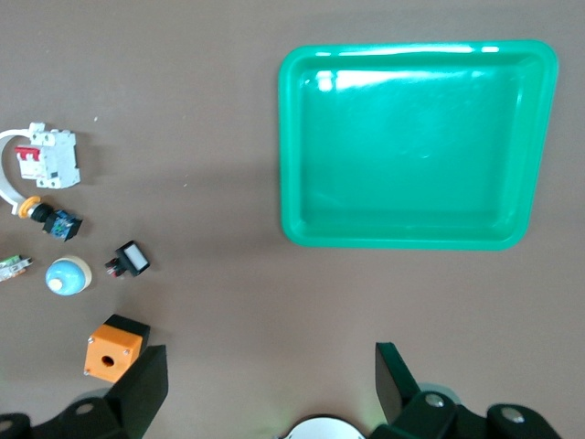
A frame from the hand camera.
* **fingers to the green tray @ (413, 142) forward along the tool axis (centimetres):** 32.6
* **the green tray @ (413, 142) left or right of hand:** right
